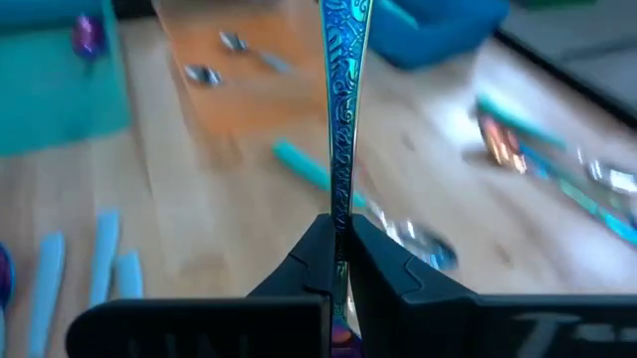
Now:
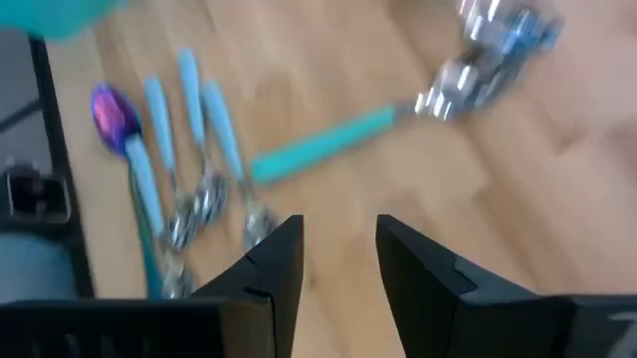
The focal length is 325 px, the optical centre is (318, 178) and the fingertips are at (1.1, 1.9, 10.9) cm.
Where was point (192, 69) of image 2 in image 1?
[112, 234]
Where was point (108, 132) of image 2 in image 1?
out of view
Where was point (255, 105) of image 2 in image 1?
[177, 281]
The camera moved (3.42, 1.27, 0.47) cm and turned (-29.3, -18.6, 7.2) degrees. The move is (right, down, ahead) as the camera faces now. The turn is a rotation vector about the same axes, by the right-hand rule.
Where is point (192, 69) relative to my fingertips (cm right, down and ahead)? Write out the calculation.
Match in image 1: (112, 234)
Lens distortion: small
Corrected for the turn = (112, 234) rotated by (29.3, 18.6, -7.2) degrees = (234, 83)
Disparity in x = 234 − 192 = 42 px
Pixels from centre = 234 − 318 = -84 px
Depth = (focal length × move right − pixels from centre × move ahead) / disparity = (325 × 3.42 − (-84) × 0.47) / 42 = (1111.5 − (-39.48)) / 42 = 1150.98 / 42 = 27.4 cm
Right of the camera = (x − centre x) × depth / focal length = (192 − 318) × 27.4 / 325 = -10.6 cm
Down from the camera = (y − centre y) × depth / focal length = (69 − 178) × 27.4 / 325 = -9.2 cm
Offset = (right, down, depth) − fingertips = (-10.6, -9.2, 27.4) − (1.1, 1.9, 10.9) = (-11.7, -11.1, 16.5) cm
Would closing now pinch that exact spot? no
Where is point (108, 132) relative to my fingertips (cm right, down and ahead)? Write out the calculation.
Match in image 1: out of view, so can't triangulate
Depth by eye ≈ 27.9 cm
Right of the camera ≈ -18.2 cm
Down from the camera ≈ -4.0 cm
Offset = (right, down, depth) − fingertips = (-18.2, -4.0, 27.9) − (1.1, 1.9, 10.9) = (-19.3, -5.9, 17.0) cm
Would closing now pinch that exact spot? no
